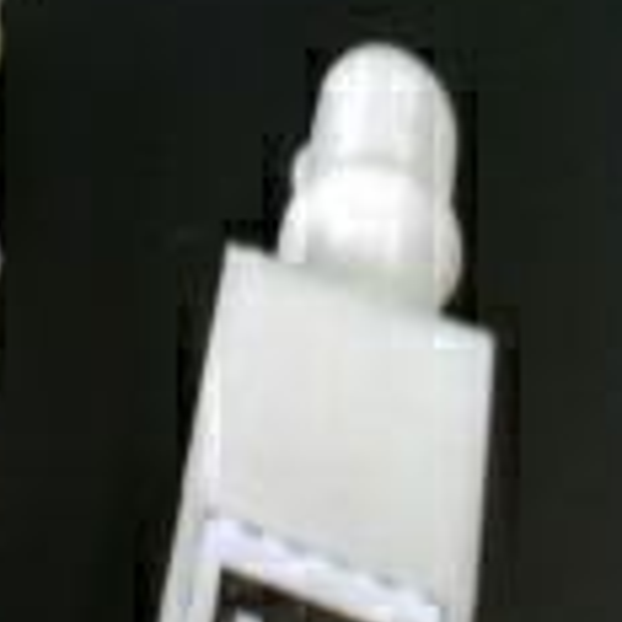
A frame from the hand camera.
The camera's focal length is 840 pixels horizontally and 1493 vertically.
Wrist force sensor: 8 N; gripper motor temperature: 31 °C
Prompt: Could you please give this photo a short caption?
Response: White object against a dark background

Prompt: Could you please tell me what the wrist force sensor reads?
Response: 8 N

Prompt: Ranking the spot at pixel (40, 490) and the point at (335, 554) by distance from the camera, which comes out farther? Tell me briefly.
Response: the spot at pixel (40, 490)

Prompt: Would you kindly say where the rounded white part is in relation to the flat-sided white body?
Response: The rounded white part is on top of the flat-sided white body.

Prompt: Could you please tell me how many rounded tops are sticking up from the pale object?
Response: One

